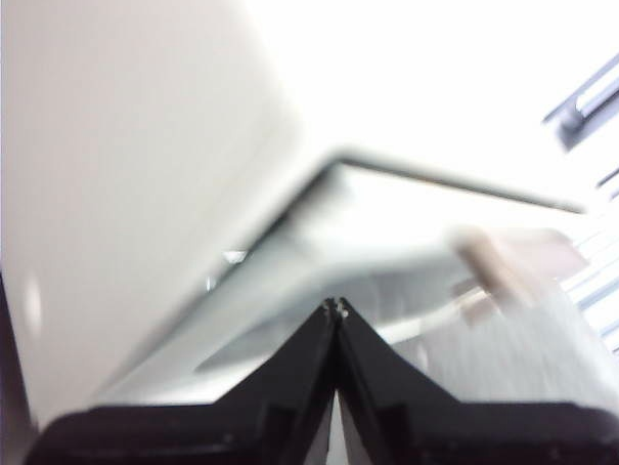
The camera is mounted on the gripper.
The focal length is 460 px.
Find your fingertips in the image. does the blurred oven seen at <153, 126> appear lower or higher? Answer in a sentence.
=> The blurred oven seen at <153, 126> is higher in the image.
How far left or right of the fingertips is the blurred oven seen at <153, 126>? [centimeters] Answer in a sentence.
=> Seen from the wrist camera, the blurred oven seen at <153, 126> is offset from the fingertips by 5.4 centimeters left.
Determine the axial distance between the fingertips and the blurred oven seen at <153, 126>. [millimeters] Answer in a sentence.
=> The remaining forward travel before the fingers are even with the blurred oven seen at <153, 126> is 33 millimeters.
